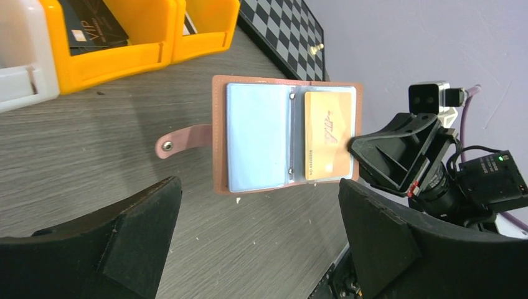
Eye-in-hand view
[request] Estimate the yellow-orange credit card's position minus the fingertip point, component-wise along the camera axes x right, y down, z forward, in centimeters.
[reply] (6.4, -6.1, 11.1)
